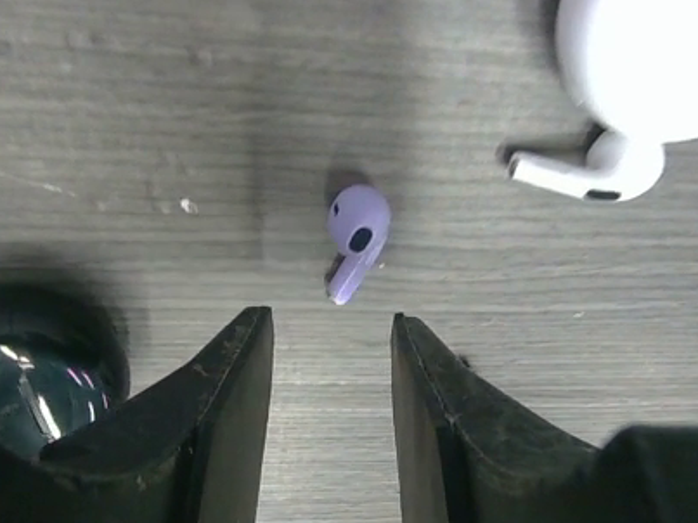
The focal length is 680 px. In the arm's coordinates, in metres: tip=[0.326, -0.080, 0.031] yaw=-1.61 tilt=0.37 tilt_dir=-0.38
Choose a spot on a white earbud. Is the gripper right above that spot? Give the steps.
White earbud: pixel (624, 168)
Going straight down, the gripper lands at: (319, 277)
Gap right in the image ≈ 0.065 m
Gap up in the image ≈ 0.032 m
Image right, in the arm's axes = (cos(yaw), sin(yaw)) = (cos(-1.61), sin(-1.61)) = (-0.039, -0.999)
Image up, in the arm's axes = (-sin(yaw), cos(yaw)) = (0.999, -0.039)
Move = gap right · image right + gap up · image up = 0.065 · (-0.039, -0.999) + 0.032 · (0.999, -0.039) = (0.029, -0.066) m
New position = tip + move = (0.326, -0.080) + (0.029, -0.066) = (0.355, -0.146) m
Distance to move = √(0.029² + (-0.066)²) = 0.072 m
Lined up (within 0.02 m)? 0.072 ≥ 0.02, so no
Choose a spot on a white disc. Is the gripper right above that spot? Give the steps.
White disc: pixel (693, 7)
Going straight down, the gripper lands at: (319, 277)
Gap right in the image ≈ 0.065 m
Gap up in the image ≈ 0.068 m
Image right, in the arm's axes = (cos(yaw), sin(yaw)) = (cos(-1.61), sin(-1.61)) = (-0.039, -0.999)
Image up, in the arm's axes = (-sin(yaw), cos(yaw)) = (0.999, -0.039)
Move = gap right · image right + gap up · image up = 0.065 · (-0.039, -0.999) + 0.068 · (0.999, -0.039) = (0.065, -0.068) m
New position = tip + move = (0.326, -0.080) + (0.065, -0.068) = (0.391, -0.148) m
Distance to move = √(0.065² + (-0.068)²) = 0.094 m
Lined up (within 0.02 m)? 0.094 ≥ 0.02, so no
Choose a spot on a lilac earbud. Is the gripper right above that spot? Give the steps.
Lilac earbud: pixel (359, 220)
Going straight down, the gripper lands at: (319, 277)
Gap right in the image ≈ 0.008 m
Gap up in the image ≈ 0.019 m
Image right, in the arm's axes = (cos(yaw), sin(yaw)) = (cos(-1.61), sin(-1.61)) = (-0.039, -0.999)
Image up, in the arm's axes = (-sin(yaw), cos(yaw)) = (0.999, -0.039)
Move = gap right · image right + gap up · image up = 0.008 · (-0.039, -0.999) + 0.019 · (0.999, -0.039) = (0.019, -0.009) m
New position = tip + move = (0.326, -0.080) + (0.019, -0.009) = (0.345, -0.089) m
Distance to move = √(0.019² + (-0.009)²) = 0.021 m
Lined up (within 0.02 m)? 0.021 ≥ 0.02, so no
